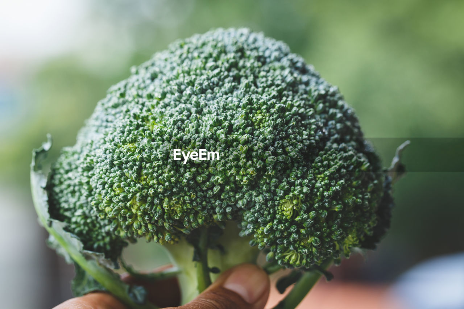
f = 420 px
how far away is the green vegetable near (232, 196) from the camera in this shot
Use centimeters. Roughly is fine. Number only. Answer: 15
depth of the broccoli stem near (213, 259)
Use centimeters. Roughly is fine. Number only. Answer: 19
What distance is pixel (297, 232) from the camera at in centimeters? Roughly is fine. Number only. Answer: 15
